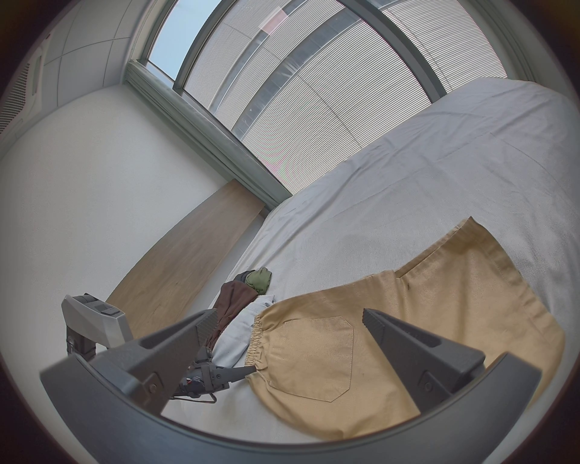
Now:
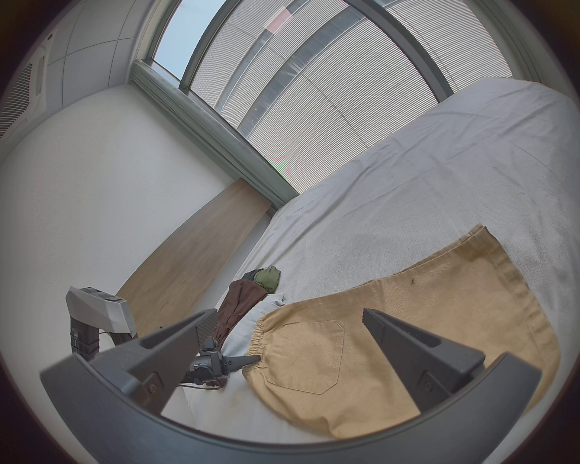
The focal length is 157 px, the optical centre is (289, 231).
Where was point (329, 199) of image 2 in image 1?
[321, 200]
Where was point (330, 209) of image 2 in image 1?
[321, 210]
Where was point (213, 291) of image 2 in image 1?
[205, 293]
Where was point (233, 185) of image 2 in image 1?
[226, 187]
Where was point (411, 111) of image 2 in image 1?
[404, 111]
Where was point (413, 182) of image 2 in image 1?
[403, 182]
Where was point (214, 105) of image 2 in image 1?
[208, 106]
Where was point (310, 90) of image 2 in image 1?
[305, 91]
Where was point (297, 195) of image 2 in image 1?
[291, 196]
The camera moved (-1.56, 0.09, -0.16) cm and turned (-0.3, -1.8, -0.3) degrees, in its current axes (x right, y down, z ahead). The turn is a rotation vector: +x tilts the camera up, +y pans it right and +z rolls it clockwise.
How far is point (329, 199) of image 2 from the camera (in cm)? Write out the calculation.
Same point in image 1: (321, 200)
Lens distortion: small
Corrected for the turn = (321, 200) rotated by (0.3, 1.8, 0.3) degrees = (326, 199)
Parallax in x = 326 - 329 = -3 px, too small to triangulate
Estimated depth: about 71.0 cm
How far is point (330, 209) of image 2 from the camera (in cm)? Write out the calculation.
Same point in image 1: (321, 210)
Lens distortion: small
Corrected for the turn = (321, 210) rotated by (0.3, 1.8, 0.3) degrees = (326, 209)
Parallax in x = 326 - 330 = -4 px, too small to triangulate
Estimated depth: about 62.4 cm
